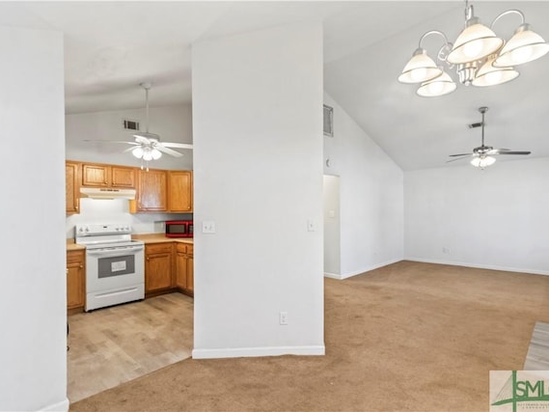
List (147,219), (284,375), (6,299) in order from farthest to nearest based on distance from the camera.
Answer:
(147,219) > (284,375) > (6,299)

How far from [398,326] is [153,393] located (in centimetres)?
271

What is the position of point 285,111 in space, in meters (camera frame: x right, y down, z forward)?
(0.11, -0.91, 2.92)

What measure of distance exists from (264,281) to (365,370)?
3.80 feet

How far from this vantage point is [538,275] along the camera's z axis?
6222 mm

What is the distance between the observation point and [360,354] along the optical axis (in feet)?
9.50

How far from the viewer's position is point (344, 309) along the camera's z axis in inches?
166

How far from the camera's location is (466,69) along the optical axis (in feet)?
6.60

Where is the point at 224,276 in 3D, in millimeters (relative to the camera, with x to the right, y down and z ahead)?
(-466, 660, 2861)

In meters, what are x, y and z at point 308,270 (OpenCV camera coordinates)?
(0.33, 0.63, 2.94)

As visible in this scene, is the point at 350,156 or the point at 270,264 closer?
the point at 270,264

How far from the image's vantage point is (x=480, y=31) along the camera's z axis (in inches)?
63.6

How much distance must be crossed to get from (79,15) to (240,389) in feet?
9.44

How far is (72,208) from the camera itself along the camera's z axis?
4240 millimetres

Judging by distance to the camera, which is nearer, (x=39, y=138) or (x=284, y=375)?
(x=39, y=138)

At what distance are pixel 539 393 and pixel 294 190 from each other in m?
2.50

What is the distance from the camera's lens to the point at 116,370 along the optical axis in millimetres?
2647

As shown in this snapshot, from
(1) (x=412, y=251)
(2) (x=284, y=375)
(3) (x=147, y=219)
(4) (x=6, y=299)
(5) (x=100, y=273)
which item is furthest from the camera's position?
(1) (x=412, y=251)

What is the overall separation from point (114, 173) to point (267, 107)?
2.98 metres

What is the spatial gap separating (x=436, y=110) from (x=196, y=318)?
16.8ft

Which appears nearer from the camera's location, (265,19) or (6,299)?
(6,299)

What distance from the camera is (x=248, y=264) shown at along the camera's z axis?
9.48 feet

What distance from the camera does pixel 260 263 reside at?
9.53ft
